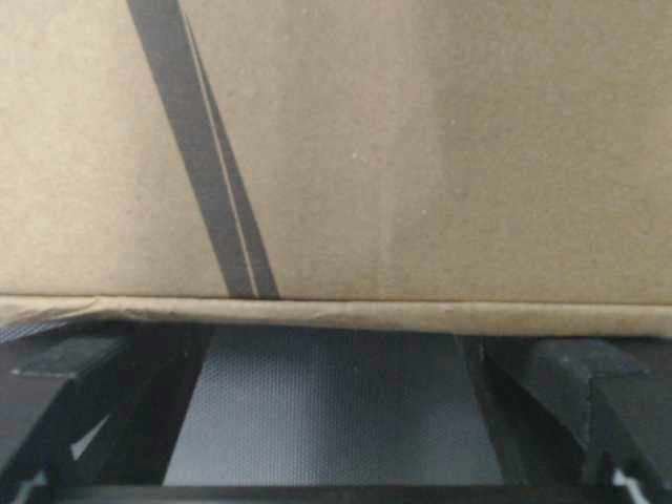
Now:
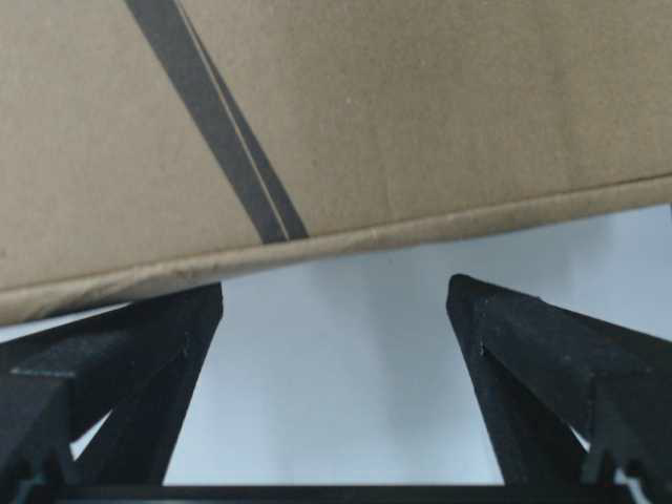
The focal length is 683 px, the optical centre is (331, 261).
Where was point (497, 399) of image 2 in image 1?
on the gripper
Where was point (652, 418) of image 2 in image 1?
on the gripper
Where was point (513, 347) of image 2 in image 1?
on the gripper
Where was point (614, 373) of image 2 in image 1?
on the gripper
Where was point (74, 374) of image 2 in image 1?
on the gripper
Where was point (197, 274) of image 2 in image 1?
moved
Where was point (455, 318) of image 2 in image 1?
on the gripper
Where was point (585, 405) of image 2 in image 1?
on the gripper
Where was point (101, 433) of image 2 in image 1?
on the gripper
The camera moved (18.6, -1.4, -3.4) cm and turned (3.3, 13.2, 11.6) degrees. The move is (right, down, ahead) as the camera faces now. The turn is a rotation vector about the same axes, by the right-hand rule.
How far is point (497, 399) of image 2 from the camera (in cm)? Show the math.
Match in image 1: it moves with the camera, so can't triangulate
Depth by eye ≈ 12.6 cm
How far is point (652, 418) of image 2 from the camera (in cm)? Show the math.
Match in image 1: it moves with the camera, so can't triangulate
Depth by eye ≈ 7.8 cm
